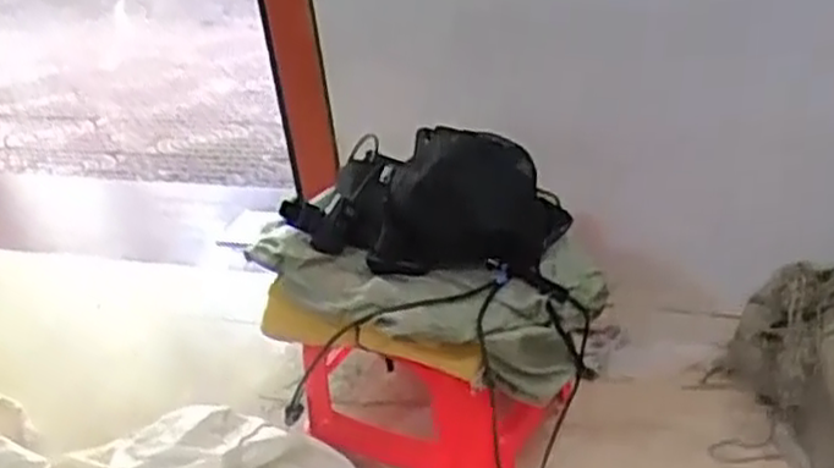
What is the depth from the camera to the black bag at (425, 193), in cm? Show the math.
Opposite edges: (278, 212), (556, 196)
True span parallel to the image plane ≈ 32.6 cm
Span in the image = √((556 − 278)² + (212 − 196)²) = 278 px
Focal length ≈ 880 px
Distance from the camera = focal length × true span ÷ span in the image = 880 × 32.6 ÷ 278 = 103.2 cm
